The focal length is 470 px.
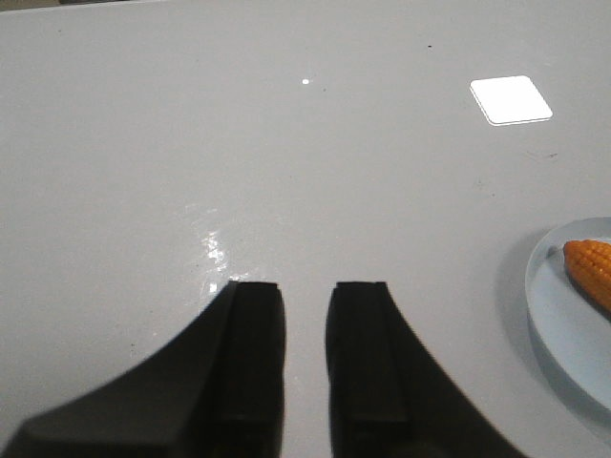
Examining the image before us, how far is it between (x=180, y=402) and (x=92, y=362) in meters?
0.337

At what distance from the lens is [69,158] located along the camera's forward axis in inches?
19.53

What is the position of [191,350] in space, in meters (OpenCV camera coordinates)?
(-0.021, 0.026, 0.085)

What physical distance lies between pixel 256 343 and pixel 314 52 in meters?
0.575

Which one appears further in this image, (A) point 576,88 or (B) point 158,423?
(A) point 576,88

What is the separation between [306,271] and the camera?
0.407 m

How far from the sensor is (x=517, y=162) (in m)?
0.489

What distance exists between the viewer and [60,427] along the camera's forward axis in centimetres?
6.1

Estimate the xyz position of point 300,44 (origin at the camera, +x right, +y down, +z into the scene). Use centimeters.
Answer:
(-0.8, -22.0, 63.1)

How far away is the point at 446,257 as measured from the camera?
41.6cm

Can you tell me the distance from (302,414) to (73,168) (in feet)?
1.114

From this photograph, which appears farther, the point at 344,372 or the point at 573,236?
the point at 573,236

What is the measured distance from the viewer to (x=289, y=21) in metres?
0.668

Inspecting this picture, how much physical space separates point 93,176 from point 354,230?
27.2 cm

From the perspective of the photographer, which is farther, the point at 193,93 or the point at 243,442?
the point at 193,93

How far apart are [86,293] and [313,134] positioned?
0.904ft

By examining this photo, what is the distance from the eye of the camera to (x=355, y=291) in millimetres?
111

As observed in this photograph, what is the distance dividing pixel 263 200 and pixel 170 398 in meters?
0.391

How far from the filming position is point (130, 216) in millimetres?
447

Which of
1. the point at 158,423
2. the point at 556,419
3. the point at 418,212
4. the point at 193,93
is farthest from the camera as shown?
the point at 193,93

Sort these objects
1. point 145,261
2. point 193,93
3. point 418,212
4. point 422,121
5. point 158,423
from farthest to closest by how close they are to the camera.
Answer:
point 193,93, point 422,121, point 418,212, point 145,261, point 158,423

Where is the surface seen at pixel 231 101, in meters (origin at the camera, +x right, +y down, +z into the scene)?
(-0.089, -0.126, 0.556)

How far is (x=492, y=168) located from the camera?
48.4 cm
